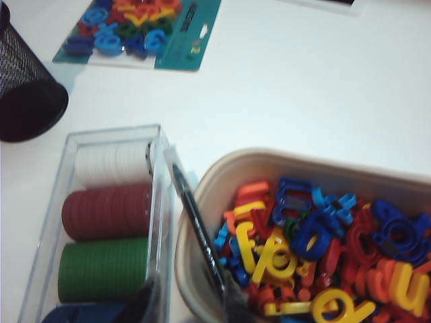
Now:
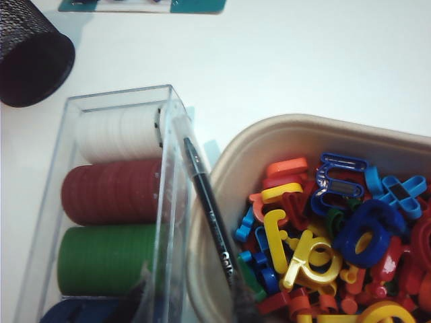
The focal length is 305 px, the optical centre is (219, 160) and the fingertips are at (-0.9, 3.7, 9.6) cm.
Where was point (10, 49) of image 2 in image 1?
[9, 88]
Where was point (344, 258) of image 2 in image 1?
[298, 257]
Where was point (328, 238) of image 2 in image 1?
[286, 242]
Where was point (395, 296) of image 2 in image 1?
[338, 285]
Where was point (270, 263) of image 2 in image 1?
[242, 265]
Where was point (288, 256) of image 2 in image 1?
[256, 259]
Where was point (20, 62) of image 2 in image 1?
[21, 103]
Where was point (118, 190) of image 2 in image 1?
[114, 208]
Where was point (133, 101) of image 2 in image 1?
[126, 138]
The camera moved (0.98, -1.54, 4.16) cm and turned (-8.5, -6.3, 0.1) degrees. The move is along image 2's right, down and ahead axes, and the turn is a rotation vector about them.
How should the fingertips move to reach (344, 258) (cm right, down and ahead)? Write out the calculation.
In image 1: (298, 257)
Lens distortion: small
Without the rotation = (298, 257) rotated by (8.5, 6.3, -0.1) degrees = (332, 211)
Parallax in y = 211 - 258 = -47 px
Pixels from centre = 211 - 160 = 51 px
Depth = (focal length · move down - pixels from centre · move ahead) / parallax = (305 · (-1.54) - 51 · 4.16) / (-47) = (-469.7 - 212.16) / (-47) = -681.86 / (-47) = 14.5 cm
Right of the camera = (x - centre x) · depth / focal length = (344 - 219) · 14.5 / 305 = 5.9 cm
Down from the camera = (y - centre y) · depth / focal length = (258 - 160) · 14.5 / 305 = 4.7 cm
Offset = (right, down, depth) - fingertips = (5.9, 4.7, 14.5) - (-0.9, 3.7, 9.6) = (6.8, 1.0, 4.9) cm
Between the fingers? no
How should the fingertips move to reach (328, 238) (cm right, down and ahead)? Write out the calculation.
In image 1: (286, 242)
Lens distortion: small
Without the rotation = (286, 242) rotated by (8.5, 6.3, -0.1) degrees = (320, 197)
Parallax in y = 197 - 238 = -41 px
Pixels from centre = 197 - 160 = 37 px
Depth = (focal length · move down - pixels from centre · move ahead) / parallax = (305 · (-1.54) - 37 · 4.16) / (-41) = (-469.7 - 153.92) / (-41) = -623.62 / (-41) = 15.2 cm
Right of the camera = (x - centre x) · depth / focal length = (328 - 219) · 15.2 / 305 = 5.4 cm
Down from the camera = (y - centre y) · depth / focal length = (238 - 160) · 15.2 / 305 = 3.9 cm
Offset = (right, down, depth) - fingertips = (5.4, 3.9, 15.2) - (-0.9, 3.7, 9.6) = (6.3, 0.2, 5.6) cm
Between the fingers? no
